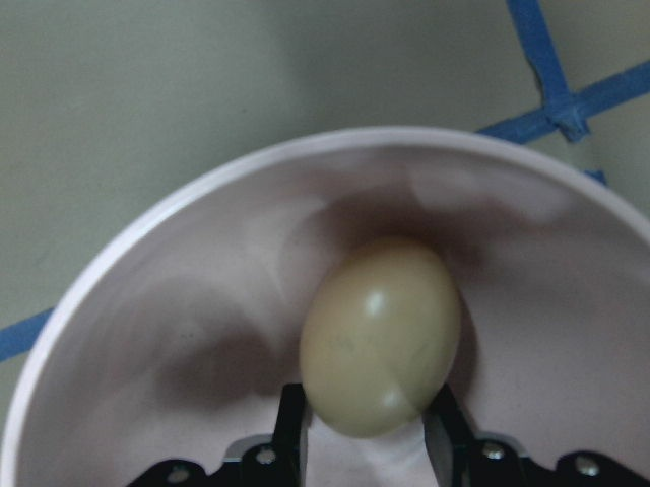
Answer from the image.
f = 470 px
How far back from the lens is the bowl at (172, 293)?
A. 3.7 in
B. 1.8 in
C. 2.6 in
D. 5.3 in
D
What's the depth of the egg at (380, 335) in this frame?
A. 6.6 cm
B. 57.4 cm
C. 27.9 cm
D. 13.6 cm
D
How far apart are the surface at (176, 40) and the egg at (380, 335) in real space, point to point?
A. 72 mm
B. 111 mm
B
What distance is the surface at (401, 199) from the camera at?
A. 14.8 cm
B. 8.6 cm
A
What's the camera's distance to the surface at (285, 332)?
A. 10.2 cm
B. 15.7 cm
B
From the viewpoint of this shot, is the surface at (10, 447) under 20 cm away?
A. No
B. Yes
B
